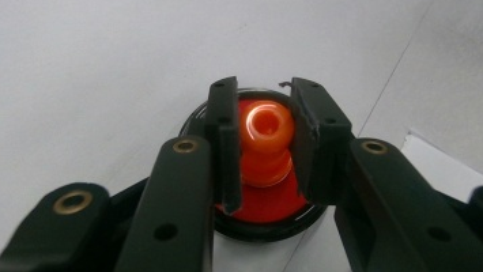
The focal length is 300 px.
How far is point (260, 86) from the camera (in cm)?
15.4
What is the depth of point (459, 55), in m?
0.179
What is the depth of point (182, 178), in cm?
6.2
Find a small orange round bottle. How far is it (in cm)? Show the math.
Location: (265, 121)
Edge pixels: (266, 101), (266, 187)
Apparent size = 187 - 101 = 86 px
Physical size ≈ 3.1 cm
Distance from the camera = focal length * physical size / apparent size = 300 * 3.1 / 86 = 10.8 cm
